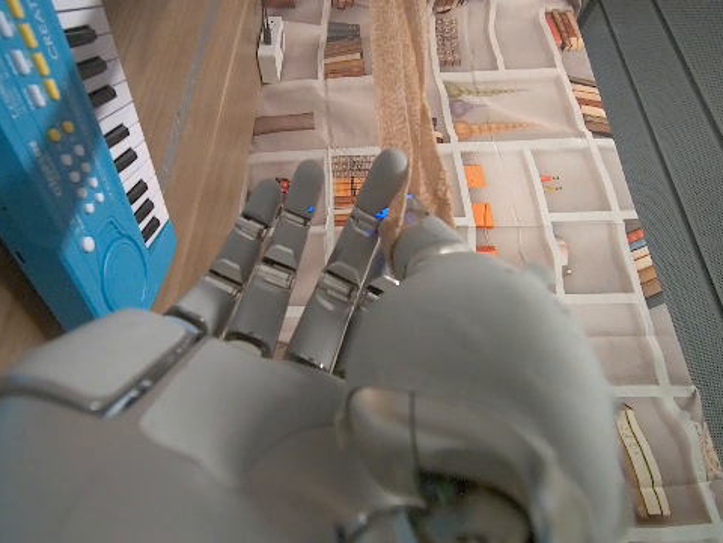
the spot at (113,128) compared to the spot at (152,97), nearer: spot at (113,128)
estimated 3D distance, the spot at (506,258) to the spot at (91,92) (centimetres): 69.1
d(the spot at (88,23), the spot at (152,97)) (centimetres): 14.7
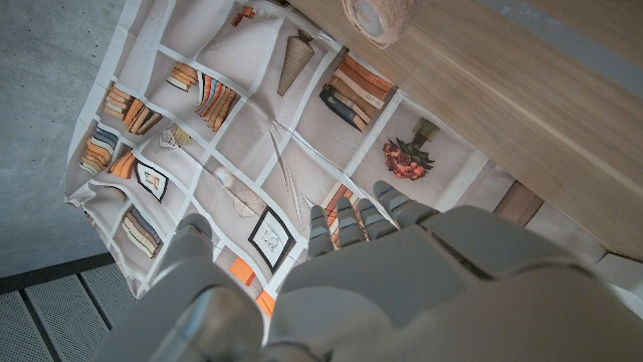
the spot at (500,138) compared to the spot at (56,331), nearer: spot at (500,138)
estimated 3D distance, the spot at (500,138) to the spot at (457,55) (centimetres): 14.6
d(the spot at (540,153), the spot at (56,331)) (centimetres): 177.3
